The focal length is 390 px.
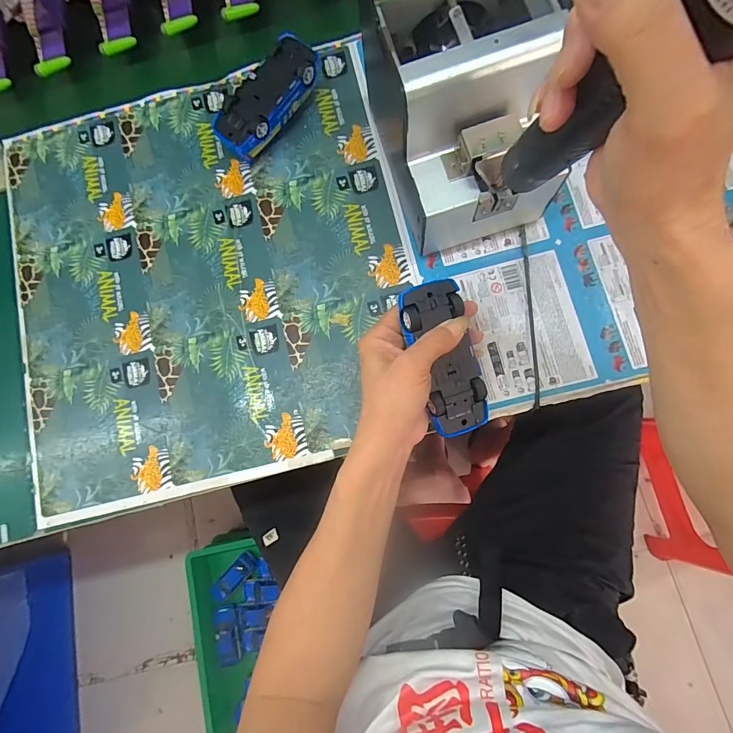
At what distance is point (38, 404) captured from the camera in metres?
0.41

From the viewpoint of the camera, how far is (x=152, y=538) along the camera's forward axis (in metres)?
1.11

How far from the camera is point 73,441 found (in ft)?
1.32

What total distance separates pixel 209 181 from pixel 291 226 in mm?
110

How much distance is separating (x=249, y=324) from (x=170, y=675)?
1194 mm

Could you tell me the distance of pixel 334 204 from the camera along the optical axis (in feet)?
1.36

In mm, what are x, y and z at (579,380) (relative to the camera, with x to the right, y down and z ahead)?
(201, 14, 364)

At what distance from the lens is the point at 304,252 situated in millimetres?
410

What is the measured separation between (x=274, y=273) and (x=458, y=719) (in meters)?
0.42

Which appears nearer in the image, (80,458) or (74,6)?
(80,458)

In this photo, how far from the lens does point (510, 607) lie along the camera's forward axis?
1.388ft

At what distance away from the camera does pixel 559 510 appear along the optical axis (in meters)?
0.50

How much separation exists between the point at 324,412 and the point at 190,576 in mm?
836

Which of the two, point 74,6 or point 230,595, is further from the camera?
point 230,595

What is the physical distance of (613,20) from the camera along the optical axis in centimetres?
12.6

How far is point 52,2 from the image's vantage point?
46.2 cm

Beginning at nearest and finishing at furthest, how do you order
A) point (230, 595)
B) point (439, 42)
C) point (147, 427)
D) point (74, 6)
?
1. point (439, 42)
2. point (147, 427)
3. point (74, 6)
4. point (230, 595)

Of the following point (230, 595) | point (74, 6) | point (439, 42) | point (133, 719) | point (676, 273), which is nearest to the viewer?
point (676, 273)

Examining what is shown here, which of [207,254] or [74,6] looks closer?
[207,254]

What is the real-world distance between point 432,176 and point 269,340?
218mm

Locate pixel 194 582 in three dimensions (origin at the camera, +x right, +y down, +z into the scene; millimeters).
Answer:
(-424, 533, 953)

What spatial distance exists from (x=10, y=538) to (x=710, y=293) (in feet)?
2.02

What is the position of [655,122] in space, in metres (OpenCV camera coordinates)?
(0.101, -0.085, 0.135)
